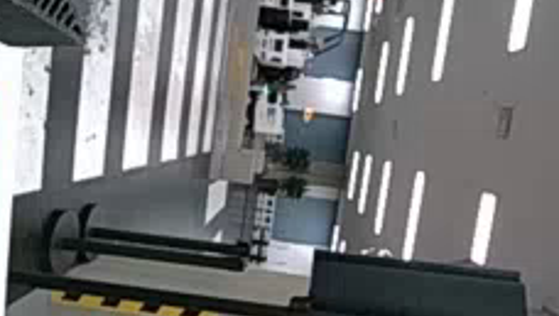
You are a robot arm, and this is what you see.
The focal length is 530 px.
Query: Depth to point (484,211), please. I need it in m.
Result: 4.29 m.
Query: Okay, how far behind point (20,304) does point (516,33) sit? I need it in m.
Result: 2.17 m.
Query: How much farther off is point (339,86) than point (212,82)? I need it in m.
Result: 4.33 m.
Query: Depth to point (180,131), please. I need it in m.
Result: 4.66 m.
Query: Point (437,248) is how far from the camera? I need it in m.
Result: 5.30 m.
